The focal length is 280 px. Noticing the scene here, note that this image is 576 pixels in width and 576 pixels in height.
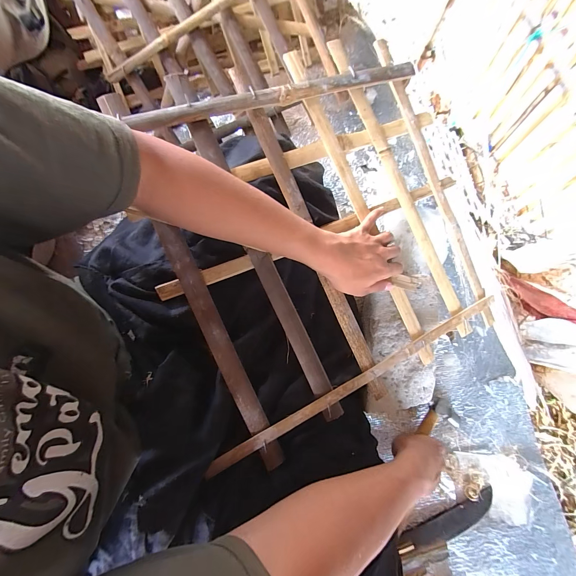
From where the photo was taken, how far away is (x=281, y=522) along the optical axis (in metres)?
0.266

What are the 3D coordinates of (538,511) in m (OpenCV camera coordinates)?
(0.430, 0.384, 0.474)

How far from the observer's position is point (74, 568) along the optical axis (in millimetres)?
201

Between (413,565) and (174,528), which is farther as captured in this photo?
(413,565)

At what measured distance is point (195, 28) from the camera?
570mm

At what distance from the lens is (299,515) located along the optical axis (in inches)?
10.84

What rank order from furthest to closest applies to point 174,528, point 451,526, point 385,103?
point 385,103 → point 451,526 → point 174,528

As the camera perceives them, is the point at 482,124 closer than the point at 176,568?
No

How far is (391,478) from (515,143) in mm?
1479

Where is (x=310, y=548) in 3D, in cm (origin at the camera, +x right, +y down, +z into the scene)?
(2.0, 23.5, 24.9)

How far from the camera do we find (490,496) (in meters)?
0.483

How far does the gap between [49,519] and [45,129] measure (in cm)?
27.9

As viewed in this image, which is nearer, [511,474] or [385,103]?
[511,474]

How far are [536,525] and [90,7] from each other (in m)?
1.249

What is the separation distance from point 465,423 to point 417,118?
21.79 inches

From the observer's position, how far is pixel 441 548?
41.2cm

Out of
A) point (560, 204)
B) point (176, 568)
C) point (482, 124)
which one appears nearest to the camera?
point (176, 568)

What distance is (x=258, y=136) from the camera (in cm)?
39.2

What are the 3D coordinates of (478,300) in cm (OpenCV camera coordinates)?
(33.0, 2.2, 47.7)

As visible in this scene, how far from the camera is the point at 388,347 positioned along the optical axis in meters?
0.456

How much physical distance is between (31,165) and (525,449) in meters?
0.794

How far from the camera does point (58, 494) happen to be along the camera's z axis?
0.199m

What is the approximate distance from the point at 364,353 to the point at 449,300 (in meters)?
0.184
